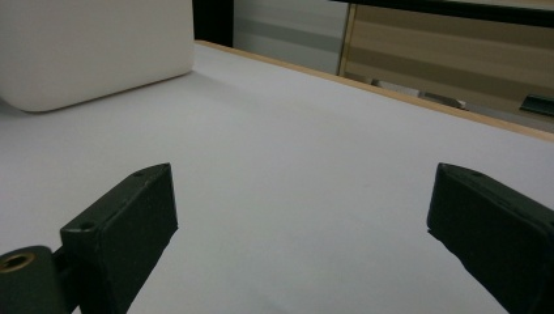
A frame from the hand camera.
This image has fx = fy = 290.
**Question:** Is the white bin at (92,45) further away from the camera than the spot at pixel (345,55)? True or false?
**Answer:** false

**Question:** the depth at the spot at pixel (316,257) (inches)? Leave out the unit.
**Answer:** 7.0

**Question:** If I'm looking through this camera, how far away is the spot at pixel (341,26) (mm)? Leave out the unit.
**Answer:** 1400

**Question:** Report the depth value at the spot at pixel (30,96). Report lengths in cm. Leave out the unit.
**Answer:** 29.5

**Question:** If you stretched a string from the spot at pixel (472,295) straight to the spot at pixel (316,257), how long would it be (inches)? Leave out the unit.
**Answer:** 3.6

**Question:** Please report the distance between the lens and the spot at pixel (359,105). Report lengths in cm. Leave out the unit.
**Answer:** 38.9

